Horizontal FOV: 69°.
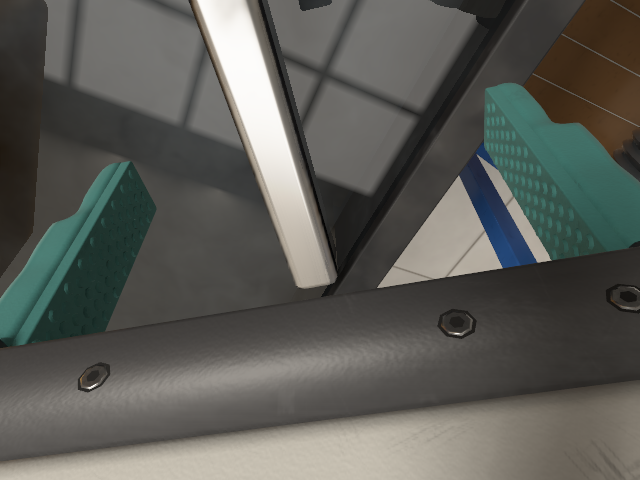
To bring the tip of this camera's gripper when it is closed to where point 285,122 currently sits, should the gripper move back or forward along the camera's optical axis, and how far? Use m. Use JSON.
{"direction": "forward", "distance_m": 0.120}

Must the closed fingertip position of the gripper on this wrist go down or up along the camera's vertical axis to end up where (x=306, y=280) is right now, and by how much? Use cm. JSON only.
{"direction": "down", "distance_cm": 5.8}

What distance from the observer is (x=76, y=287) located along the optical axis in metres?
0.113

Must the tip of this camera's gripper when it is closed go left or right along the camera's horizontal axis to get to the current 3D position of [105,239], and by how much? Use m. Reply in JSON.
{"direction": "left", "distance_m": 0.054}

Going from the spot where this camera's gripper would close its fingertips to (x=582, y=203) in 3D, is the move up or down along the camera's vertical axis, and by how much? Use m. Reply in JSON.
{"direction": "down", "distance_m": 0.021}

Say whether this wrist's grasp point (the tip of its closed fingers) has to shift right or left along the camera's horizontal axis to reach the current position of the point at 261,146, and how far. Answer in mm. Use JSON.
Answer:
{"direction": "left", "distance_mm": 31}

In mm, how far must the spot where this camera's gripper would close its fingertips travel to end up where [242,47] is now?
122

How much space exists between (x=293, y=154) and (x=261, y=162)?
0.80 inches

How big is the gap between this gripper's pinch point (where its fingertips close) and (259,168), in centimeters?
14.3

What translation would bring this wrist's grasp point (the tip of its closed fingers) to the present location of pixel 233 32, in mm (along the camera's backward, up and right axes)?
(-87, 77, -40)

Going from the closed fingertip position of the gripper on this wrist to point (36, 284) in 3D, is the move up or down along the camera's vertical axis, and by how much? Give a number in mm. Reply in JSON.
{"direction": "down", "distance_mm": 38}

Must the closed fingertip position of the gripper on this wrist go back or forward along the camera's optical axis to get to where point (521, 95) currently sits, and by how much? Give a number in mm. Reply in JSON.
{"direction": "back", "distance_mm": 23}

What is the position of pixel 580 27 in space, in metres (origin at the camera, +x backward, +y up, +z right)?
(-0.927, 0.421, 0.517)

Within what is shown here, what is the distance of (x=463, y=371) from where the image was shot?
5.5cm

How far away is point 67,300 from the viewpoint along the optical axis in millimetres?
109

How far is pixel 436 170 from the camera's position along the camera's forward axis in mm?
306

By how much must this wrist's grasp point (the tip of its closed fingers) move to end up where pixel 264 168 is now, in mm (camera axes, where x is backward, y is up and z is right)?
(-138, 16, -30)

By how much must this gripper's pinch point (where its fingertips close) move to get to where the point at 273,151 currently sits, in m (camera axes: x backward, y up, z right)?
(-0.131, 0.025, -0.024)

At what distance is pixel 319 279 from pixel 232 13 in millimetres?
190
